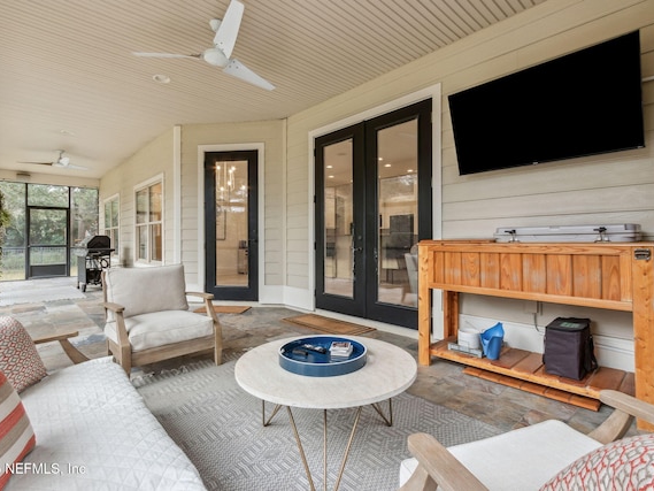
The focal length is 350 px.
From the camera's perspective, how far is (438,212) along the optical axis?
355cm

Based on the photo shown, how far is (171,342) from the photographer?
2.72 metres

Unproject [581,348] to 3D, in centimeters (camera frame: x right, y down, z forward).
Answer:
(168, 69, 231)

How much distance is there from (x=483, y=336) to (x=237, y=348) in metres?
2.25

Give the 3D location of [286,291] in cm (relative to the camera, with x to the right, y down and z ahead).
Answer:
(-64, 73, 555)

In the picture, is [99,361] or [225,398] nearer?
[99,361]

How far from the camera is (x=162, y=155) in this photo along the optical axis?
21.4ft

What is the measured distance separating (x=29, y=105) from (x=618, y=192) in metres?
7.15

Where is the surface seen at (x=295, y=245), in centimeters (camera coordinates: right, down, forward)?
(-48, 0, 542)

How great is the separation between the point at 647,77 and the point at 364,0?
7.00 feet

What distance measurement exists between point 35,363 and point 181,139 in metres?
5.01

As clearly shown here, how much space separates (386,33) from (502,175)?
5.70ft

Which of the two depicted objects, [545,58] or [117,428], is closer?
[117,428]

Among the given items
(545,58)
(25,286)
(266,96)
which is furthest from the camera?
(25,286)

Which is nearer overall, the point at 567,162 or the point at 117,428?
the point at 117,428

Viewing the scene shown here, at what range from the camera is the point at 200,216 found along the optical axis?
583 centimetres

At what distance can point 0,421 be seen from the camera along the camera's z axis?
3.33ft

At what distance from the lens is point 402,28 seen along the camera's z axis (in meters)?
3.25

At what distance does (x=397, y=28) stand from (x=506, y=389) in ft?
10.5

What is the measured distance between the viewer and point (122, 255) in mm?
8850

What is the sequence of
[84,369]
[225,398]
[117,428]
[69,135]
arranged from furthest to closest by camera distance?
[69,135]
[225,398]
[84,369]
[117,428]

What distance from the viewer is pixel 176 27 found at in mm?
3167

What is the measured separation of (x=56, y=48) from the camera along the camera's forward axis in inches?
139
